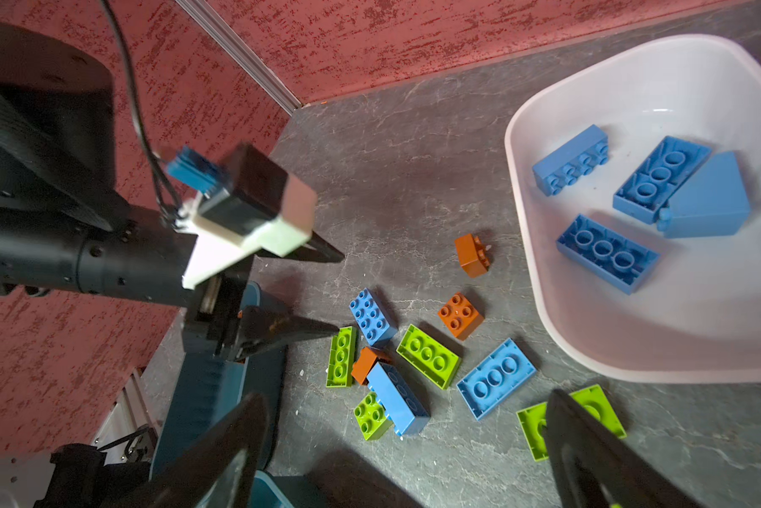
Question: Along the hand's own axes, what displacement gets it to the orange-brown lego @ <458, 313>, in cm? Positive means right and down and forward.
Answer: (+5.9, +9.2, +15.9)

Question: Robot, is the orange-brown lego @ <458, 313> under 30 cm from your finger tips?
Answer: yes

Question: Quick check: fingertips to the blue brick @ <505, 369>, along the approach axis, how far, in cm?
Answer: 11.4

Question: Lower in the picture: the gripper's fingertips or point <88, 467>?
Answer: point <88, 467>

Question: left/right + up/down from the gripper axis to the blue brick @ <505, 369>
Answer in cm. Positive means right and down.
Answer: (+9.4, +11.4)

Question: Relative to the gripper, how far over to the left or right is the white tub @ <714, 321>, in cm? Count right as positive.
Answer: +21.9

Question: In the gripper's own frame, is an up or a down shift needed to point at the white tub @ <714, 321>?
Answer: down

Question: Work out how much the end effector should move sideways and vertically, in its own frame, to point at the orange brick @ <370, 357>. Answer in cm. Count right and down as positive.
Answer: (-2.9, +14.4)

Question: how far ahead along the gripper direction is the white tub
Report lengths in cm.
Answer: 8.9

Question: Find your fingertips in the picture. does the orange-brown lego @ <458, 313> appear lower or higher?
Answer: higher

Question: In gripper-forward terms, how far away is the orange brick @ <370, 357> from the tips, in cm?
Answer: 15.6

